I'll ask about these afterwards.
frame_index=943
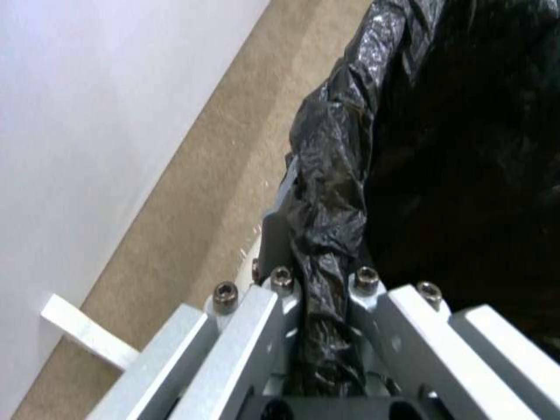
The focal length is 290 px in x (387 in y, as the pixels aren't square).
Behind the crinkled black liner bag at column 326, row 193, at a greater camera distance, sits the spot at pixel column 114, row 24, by 20.7cm.
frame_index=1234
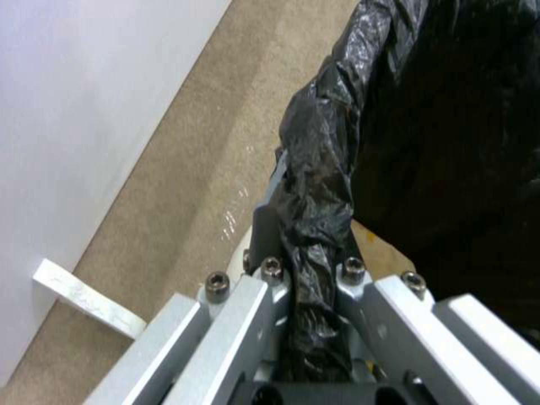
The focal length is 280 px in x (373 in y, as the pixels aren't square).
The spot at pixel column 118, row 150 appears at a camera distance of 46.8cm.
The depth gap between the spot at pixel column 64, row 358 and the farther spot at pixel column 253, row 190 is 19.1cm.
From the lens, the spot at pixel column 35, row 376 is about 40.5cm away.
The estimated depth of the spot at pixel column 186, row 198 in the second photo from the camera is 55.9cm.
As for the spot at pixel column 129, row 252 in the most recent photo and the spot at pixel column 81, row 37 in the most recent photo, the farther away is the spot at pixel column 129, row 252 in the most recent photo.
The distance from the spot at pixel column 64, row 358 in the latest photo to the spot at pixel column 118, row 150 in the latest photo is 25.9cm.
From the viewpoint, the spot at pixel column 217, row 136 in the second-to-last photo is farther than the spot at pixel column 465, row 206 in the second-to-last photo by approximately 45.3cm.
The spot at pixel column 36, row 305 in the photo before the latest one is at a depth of 34.9cm.
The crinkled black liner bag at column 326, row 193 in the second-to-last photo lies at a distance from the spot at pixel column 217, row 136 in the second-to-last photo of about 59.0cm.
